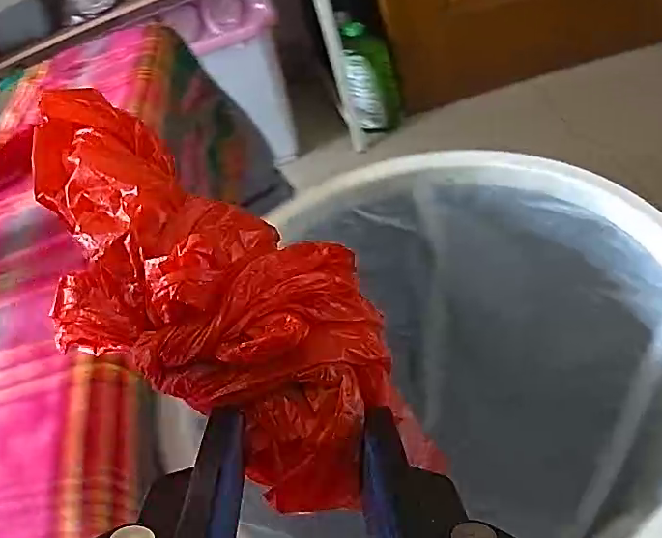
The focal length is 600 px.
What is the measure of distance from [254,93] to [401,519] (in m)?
1.087

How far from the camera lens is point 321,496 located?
11.3 cm

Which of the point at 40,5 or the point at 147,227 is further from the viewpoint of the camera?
the point at 40,5

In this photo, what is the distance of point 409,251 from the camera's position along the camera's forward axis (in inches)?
13.47

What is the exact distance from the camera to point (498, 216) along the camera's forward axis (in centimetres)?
31.8

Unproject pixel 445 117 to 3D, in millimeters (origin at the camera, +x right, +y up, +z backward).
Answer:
(246, 324, -1233)

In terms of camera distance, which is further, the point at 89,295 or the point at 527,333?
the point at 527,333

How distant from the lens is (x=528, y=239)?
314 mm

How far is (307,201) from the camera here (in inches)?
12.43

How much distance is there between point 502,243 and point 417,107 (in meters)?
0.996

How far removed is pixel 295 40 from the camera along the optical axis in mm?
1407

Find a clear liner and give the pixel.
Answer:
(503, 362)

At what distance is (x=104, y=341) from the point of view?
0.111 metres

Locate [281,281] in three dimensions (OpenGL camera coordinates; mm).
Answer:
(-10, -3, -123)

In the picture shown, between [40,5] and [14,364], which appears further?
[40,5]

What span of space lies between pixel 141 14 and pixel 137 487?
1.240m

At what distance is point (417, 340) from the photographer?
37.4cm

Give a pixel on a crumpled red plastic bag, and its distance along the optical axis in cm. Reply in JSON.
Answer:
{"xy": [212, 295], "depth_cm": 11.7}

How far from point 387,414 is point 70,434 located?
124 millimetres
